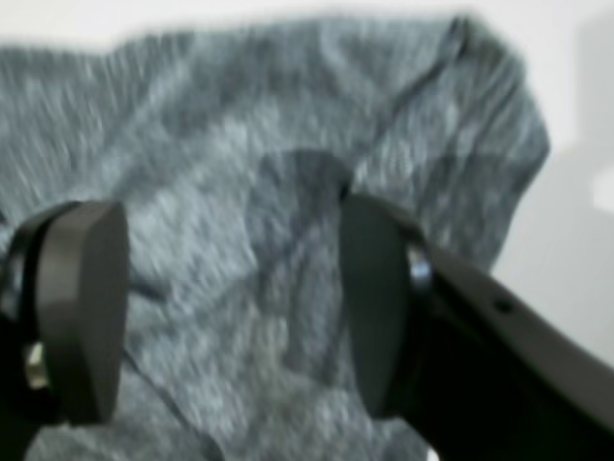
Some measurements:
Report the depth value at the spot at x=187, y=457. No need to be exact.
About 0.20 m.
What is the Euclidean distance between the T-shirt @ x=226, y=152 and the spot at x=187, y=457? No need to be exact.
About 0.12 m.
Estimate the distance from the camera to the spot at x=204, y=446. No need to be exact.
About 0.20 m.
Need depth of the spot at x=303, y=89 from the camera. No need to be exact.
About 0.19 m.
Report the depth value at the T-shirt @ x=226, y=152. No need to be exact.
About 0.19 m.
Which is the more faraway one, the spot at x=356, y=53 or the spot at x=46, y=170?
The spot at x=46, y=170.
